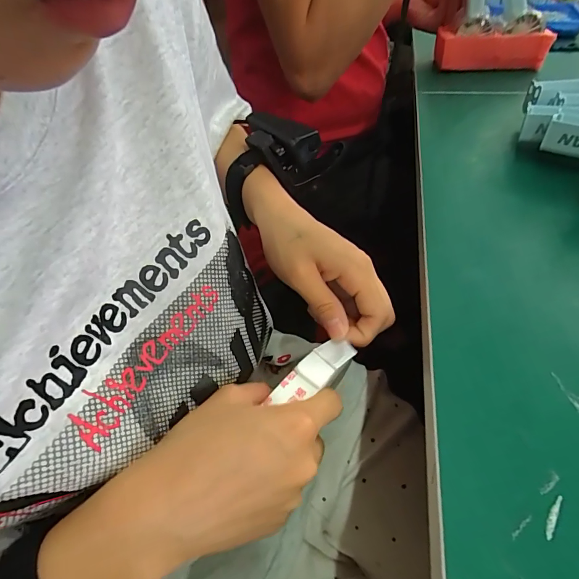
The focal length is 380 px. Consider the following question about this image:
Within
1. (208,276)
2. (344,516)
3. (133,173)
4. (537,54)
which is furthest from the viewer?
(537,54)

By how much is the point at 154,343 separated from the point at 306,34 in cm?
41.1

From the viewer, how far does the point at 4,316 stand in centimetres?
15.0

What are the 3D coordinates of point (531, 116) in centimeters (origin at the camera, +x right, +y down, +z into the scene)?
(23.6, -16.8, 36.9)

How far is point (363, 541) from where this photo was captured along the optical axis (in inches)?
12.25

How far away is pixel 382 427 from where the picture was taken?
353 mm

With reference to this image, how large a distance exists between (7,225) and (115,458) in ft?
0.371

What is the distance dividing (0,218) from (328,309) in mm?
178

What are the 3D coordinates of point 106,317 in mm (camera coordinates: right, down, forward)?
(-89, 14, 185)

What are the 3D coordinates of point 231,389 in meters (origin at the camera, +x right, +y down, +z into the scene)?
(-0.033, 0.056, 0.211)

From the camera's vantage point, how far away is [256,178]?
305mm

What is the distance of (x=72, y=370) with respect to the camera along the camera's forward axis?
6.61 inches

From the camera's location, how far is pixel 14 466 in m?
0.149

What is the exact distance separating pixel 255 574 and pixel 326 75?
0.521 metres

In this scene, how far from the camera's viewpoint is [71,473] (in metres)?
0.164

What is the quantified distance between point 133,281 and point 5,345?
6.3 cm

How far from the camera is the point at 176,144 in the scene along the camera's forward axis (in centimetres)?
20.3

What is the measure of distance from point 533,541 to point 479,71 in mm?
611

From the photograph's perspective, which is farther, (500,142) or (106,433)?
(500,142)

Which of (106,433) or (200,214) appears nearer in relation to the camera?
(106,433)

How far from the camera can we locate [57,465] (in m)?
0.160

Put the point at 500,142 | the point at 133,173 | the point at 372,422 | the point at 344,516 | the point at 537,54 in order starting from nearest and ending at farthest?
the point at 133,173, the point at 344,516, the point at 372,422, the point at 500,142, the point at 537,54

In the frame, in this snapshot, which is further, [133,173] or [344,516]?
[344,516]
